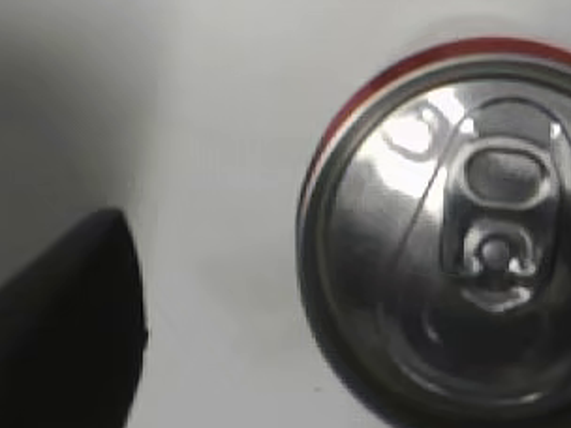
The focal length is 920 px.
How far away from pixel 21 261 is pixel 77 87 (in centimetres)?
5.6

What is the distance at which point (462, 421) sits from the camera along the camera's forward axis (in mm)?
129

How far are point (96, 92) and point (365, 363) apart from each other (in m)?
0.171

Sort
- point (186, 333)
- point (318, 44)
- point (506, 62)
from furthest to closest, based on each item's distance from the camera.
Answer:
point (186, 333), point (318, 44), point (506, 62)

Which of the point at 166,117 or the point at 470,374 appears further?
the point at 166,117

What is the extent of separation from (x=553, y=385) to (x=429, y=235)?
0.026m

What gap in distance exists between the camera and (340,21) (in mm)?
260

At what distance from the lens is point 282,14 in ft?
0.863

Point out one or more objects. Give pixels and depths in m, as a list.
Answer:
- cola [478,241]: 0.120 m

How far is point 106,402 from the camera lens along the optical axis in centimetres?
11.5

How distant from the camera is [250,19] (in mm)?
265

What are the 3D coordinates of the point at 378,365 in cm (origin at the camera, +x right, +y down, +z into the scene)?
(1.3, 2.1, 13.0)

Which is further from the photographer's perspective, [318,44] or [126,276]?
[318,44]

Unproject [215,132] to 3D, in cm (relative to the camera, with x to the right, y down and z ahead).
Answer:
(-2.1, -2.4, 27.4)

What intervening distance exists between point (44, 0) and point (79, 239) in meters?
0.180

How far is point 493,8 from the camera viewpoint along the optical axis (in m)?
0.251

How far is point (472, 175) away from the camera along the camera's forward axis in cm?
11.9

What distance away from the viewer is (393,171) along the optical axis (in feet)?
0.398
